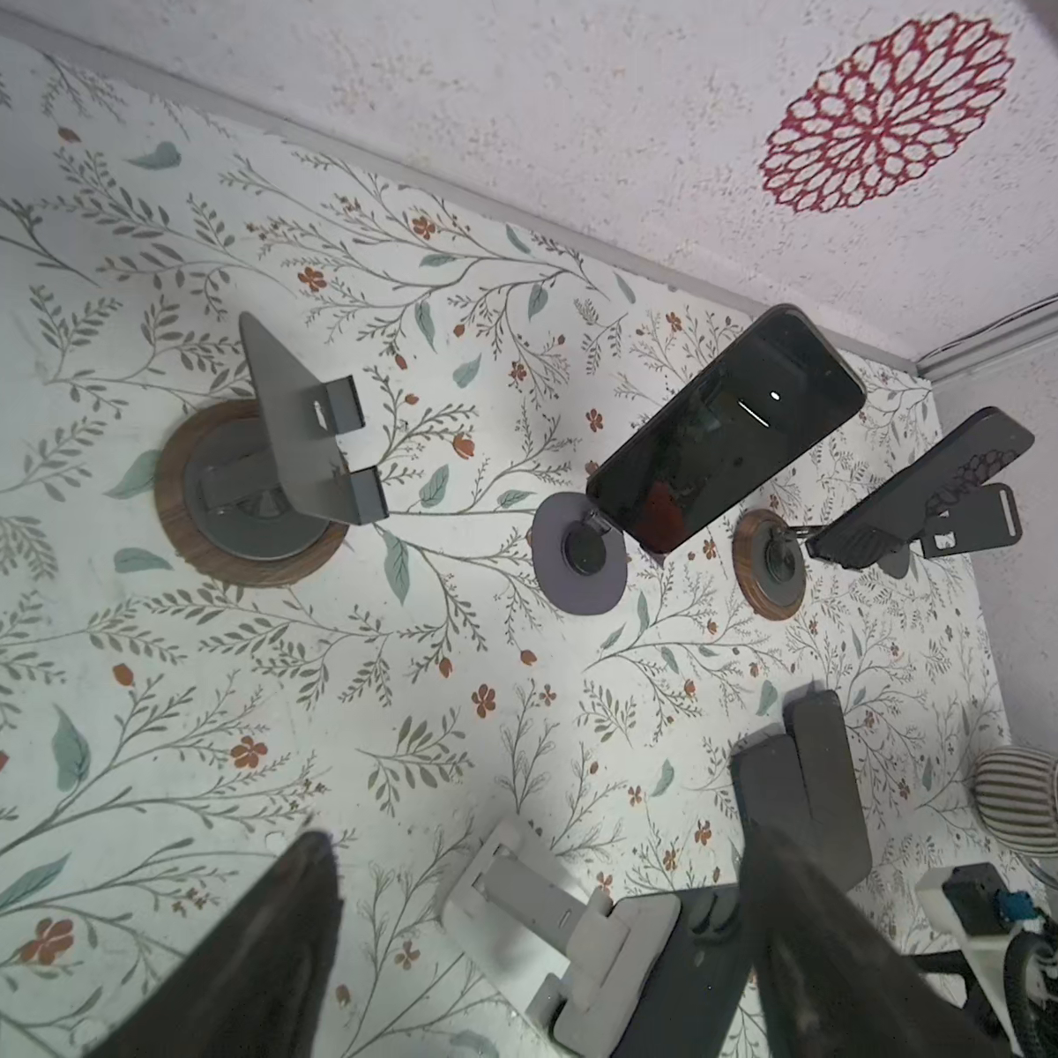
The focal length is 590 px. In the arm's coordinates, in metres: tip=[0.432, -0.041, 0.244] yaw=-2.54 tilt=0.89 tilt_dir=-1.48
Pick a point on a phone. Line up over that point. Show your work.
Phone: at (777, 391)
Spot straight below the gripper: (282, 761)
Error right in the image: about 0.190 m
Error up in the image: about 0.166 m
Image right, in the arm's axes = (cos(yaw), sin(yaw)) = (cos(-2.54), sin(-2.54)) = (-0.824, -0.566)
Image up, in the arm's axes = (-sin(yaw), cos(yaw)) = (0.566, -0.824)
Move = error right * image right + error up * image up = 0.190 * (-0.824, -0.566) + 0.166 * (0.566, -0.824) = (-0.063, -0.244) m
Goal = tip + move = (0.432, -0.041) + (-0.063, -0.244) = (0.369, -0.285) m
Length of the move = sqrt((-0.063)^2 + (-0.244)^2) = 0.252 m
Lined up to begin with (within 0.02 m)? 0.252 >= 0.02, so no
